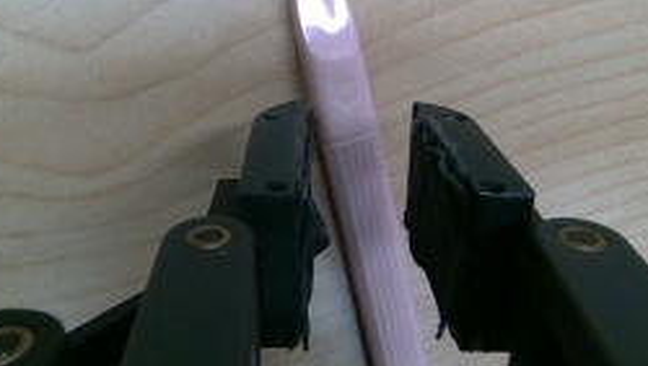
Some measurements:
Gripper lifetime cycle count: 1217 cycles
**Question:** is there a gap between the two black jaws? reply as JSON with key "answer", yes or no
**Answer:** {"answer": "yes"}

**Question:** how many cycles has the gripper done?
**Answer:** The gripper has done 1217 cycles.

**Question:** Calculate the distance from pixel (428,58) to pixel (465,120). (Unit: cm)
**Answer:** 3 cm

**Question:** Determine whether the point at (343,110) is located at a distance greater than 5 cm from the camera.
**Answer:** yes

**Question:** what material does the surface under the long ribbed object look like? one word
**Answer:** Wood

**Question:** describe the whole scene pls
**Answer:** A long, slim, pale pink object lies on a light wood-grain surface, with a glossy smooth top section and fine ribs running along the lower part. Two black gripper jaws with rough, worn-looking inner pads sit on either side of it. Brass-coloured pivots are visible on the black gripper linkages.

**Question:** is the camera less than 5 cm away from pixel (493,180)
**Answer:** no

